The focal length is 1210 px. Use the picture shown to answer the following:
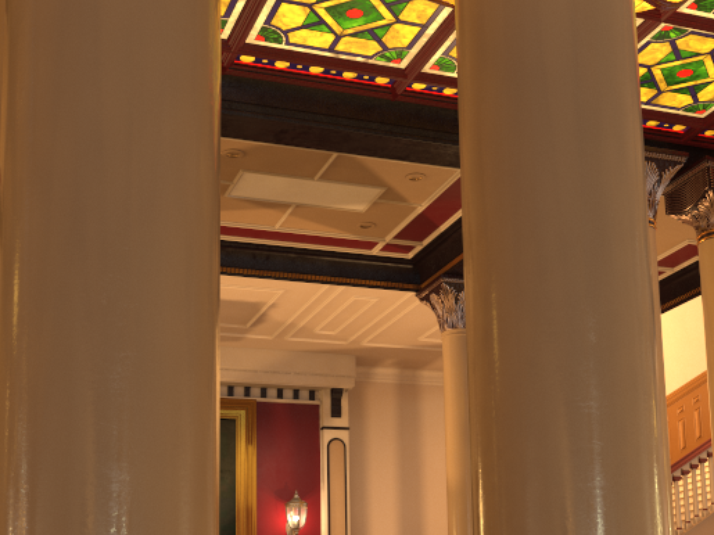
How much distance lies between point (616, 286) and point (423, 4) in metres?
6.01

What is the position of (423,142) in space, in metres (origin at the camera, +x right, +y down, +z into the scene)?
(0.49, -0.91, 9.12)

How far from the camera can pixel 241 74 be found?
8600 millimetres

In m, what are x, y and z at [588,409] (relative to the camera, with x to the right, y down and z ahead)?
(0.40, 0.24, 2.03)

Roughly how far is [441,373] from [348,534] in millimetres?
2901

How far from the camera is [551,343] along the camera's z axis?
2.07 m

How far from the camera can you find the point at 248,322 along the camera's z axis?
14911mm

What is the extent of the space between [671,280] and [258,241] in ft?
15.2

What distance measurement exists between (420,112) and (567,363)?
7.15 metres

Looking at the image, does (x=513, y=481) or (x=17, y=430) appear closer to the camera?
(x=17, y=430)

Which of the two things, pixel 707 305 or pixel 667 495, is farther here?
pixel 707 305

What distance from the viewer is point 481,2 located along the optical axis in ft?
7.70

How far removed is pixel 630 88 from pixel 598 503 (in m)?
0.79

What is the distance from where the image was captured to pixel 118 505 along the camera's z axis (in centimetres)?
171

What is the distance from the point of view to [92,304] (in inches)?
70.6

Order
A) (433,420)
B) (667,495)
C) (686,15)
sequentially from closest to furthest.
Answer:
(686,15)
(667,495)
(433,420)

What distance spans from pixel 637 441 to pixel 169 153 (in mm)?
916

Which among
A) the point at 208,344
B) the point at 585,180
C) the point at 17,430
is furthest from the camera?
the point at 585,180

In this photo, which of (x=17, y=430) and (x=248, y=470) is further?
(x=248, y=470)

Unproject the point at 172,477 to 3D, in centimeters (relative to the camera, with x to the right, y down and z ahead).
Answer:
(-27, 31, 176)

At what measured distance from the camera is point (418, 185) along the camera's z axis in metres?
10.7

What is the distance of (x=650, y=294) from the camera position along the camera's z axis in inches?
86.8

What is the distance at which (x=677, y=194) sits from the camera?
9.81 m
